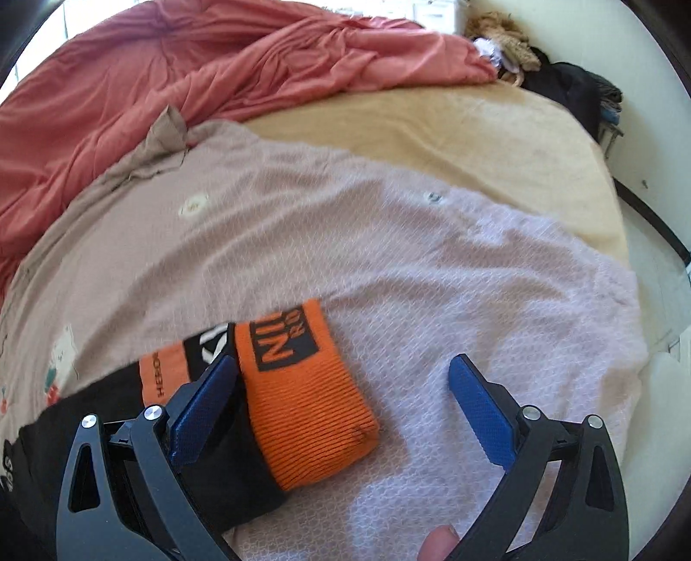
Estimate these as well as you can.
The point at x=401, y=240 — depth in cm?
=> Around 15.5cm.
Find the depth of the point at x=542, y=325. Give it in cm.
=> Estimated at 11.4cm.
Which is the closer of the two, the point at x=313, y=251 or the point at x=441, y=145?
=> That's the point at x=313, y=251.
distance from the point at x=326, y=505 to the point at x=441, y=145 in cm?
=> That's roughly 30.8cm.
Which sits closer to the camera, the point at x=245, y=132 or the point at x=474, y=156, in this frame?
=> The point at x=474, y=156 is closer to the camera.
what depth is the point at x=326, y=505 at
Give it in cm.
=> About 8.6cm from the camera.
